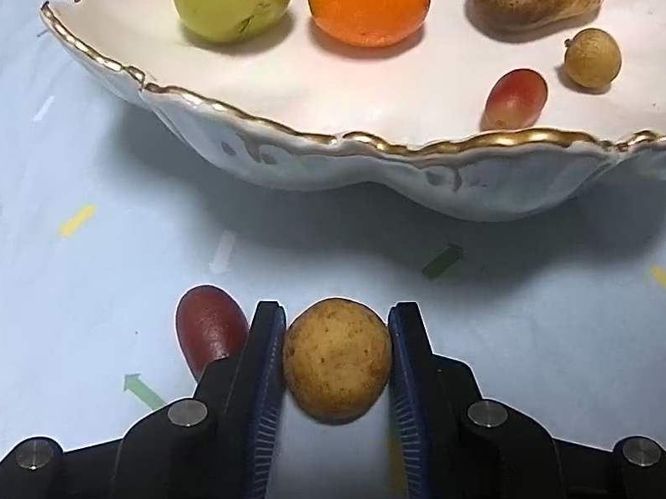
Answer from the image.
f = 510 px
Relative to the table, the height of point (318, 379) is 1.9 cm.
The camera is 12.5 cm above the table.
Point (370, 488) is 0.0 cm above the table.
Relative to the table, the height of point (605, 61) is 2.4 cm.
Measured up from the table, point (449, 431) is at 4.0 cm.
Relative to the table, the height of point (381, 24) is 2.4 cm.
